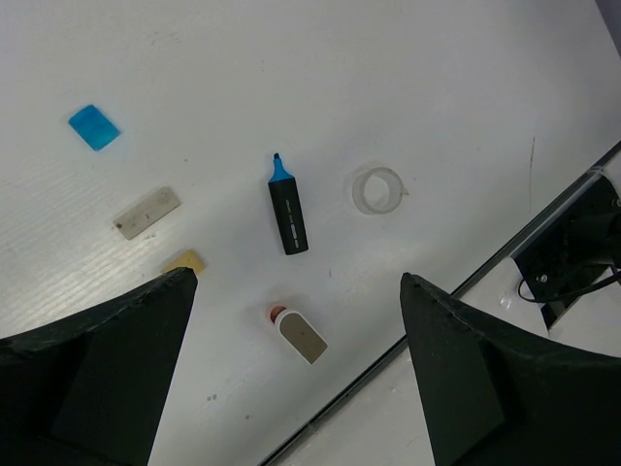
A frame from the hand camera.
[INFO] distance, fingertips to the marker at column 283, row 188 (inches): 8.9
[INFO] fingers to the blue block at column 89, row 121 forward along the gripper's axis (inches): 7.8
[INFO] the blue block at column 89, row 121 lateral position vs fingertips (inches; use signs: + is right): -7.3
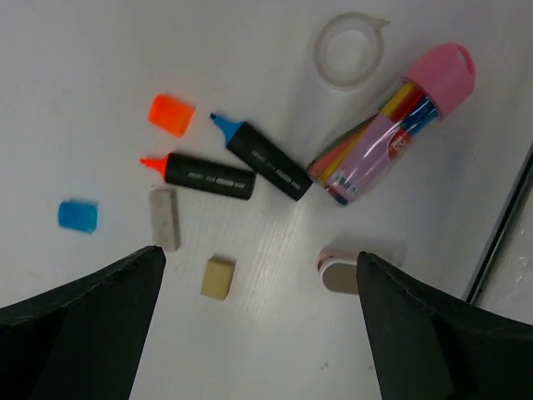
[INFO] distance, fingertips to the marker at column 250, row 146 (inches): 6.1
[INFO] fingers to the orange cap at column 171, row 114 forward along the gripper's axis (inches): 6.9
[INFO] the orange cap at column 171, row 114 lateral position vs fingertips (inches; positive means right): -3.1
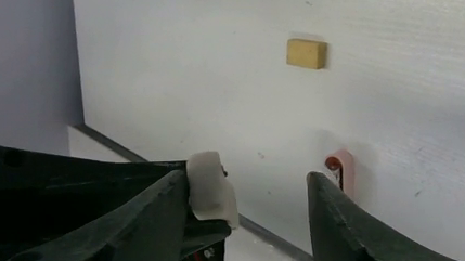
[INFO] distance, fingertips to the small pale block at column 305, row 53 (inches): 8.9
